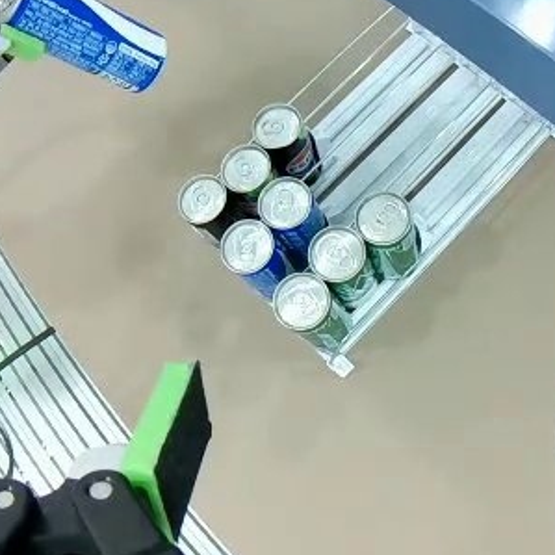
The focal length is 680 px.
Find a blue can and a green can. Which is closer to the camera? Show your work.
Blue can: at (84, 32), depth ≈ 43.9 cm
Green can: at (385, 221), depth ≈ 60.2 cm
Depths: 43.9 < 60.2
Answer: blue can
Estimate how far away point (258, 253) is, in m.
0.60
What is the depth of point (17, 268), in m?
0.79
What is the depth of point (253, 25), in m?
0.87
